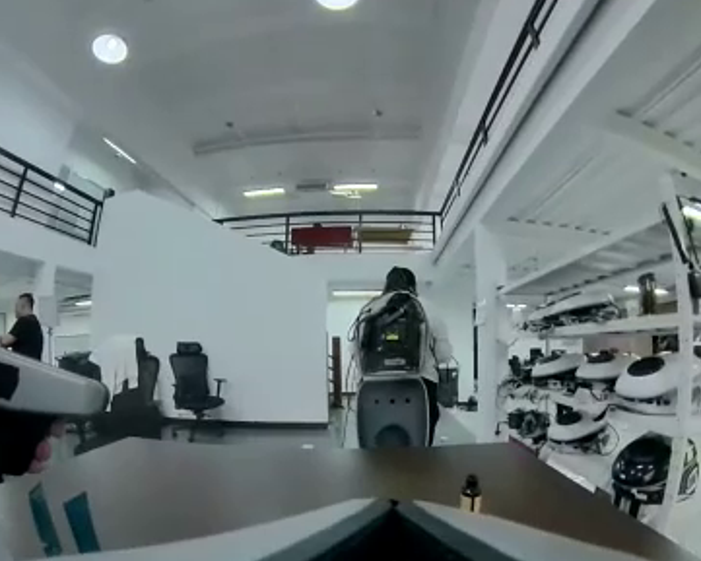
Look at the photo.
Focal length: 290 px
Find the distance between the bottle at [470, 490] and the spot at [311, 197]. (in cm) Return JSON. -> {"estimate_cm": 906.6}
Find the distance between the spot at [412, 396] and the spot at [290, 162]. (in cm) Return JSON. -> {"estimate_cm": 767.2}
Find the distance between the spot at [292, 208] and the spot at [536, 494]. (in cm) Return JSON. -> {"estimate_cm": 896.4}
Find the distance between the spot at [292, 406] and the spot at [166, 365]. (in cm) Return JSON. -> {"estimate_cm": 183.9}
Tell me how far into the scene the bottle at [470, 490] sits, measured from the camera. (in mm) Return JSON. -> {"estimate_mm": 320}
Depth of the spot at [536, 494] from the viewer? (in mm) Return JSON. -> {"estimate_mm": 361}
